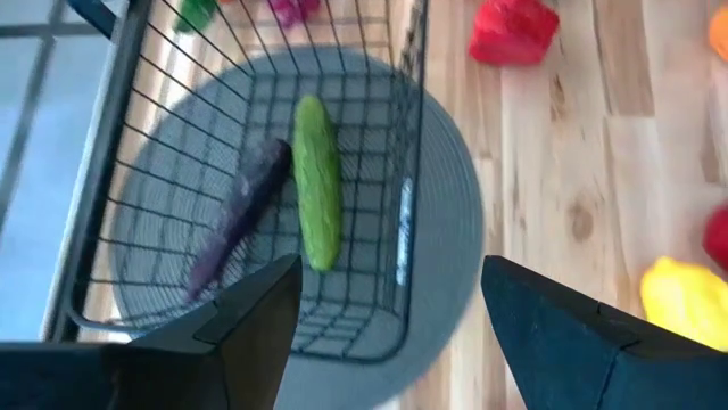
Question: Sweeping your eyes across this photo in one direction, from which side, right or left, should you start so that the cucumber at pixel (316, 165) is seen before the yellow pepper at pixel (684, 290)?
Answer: left

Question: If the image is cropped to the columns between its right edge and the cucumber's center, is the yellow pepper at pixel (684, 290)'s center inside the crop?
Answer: yes

